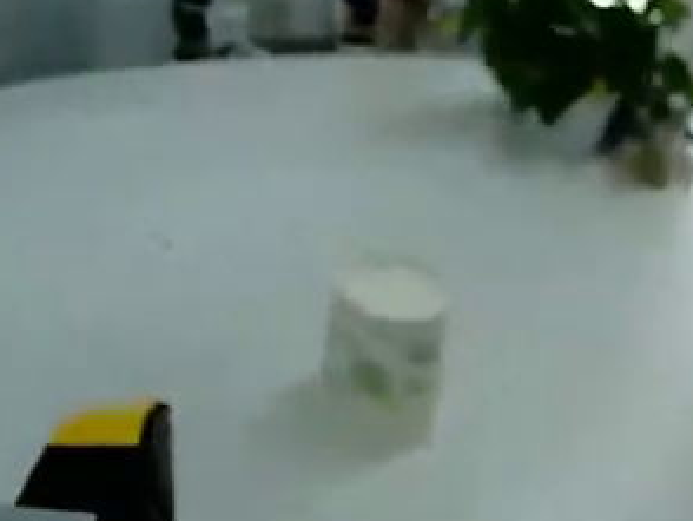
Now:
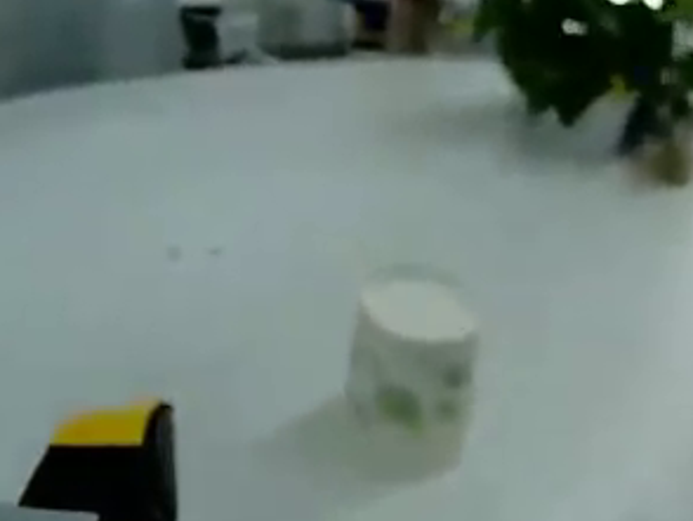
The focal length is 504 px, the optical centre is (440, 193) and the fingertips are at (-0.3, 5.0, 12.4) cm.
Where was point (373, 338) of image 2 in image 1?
[351, 320]
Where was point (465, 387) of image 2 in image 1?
[439, 369]
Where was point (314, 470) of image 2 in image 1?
[295, 448]
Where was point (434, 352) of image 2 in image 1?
[409, 333]
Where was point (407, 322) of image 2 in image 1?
[383, 303]
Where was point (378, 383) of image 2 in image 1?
[355, 363]
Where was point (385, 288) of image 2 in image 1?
[364, 275]
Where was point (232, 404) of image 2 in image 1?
[220, 391]
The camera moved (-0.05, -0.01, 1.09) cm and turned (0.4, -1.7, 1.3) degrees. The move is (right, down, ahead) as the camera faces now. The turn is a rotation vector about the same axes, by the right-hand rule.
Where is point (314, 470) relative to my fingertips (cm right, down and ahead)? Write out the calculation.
Match in image 1: (295, 448)
Lens distortion: too large to triangulate
Depth: about 20.5 cm
Right of the camera: about -5.9 cm
Down from the camera: about 13.0 cm
From the fingertips = (right, down, depth) - fingertips = (-5.9, 13.0, 20.5) - (-0.3, 5.0, 12.4) = (-5.6, 8.0, 8.1) cm
Would closing now pinch that exact spot? no
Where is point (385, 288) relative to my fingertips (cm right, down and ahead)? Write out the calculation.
Match in image 1: (364, 275)
Lens distortion: small
With the camera's turn undone = (364, 275) rotated by (-0.4, 1.7, -1.3) degrees = (381, 280)
Shift in y = 280 - 288 = -8 px, too small to triangulate
Depth: about 21.4 cm
Right of the camera = (x - centre x) * depth / focal length = (385 - 440) * 21.4 / 504 = -2.3 cm
Down from the camera = (y - centre y) * depth / focal length = (288 - 193) * 21.4 / 504 = 4.0 cm
From the fingertips = (right, down, depth) - fingertips = (-2.3, 4.0, 21.4) - (-0.3, 5.0, 12.4) = (-2.0, -1.0, 9.0) cm
Would closing now pinch that exact spot? no
